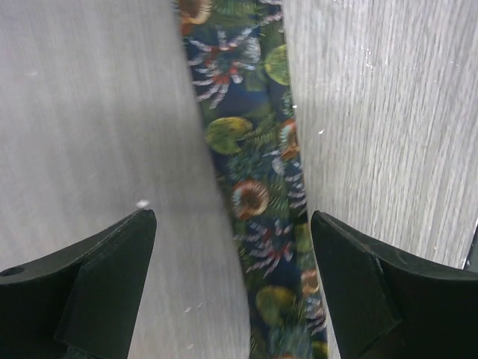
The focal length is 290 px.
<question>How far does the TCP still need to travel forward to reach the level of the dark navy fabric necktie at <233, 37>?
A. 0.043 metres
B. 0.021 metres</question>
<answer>A. 0.043 metres</answer>
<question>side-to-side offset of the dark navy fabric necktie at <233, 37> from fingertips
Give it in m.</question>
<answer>0.001 metres to the right</answer>
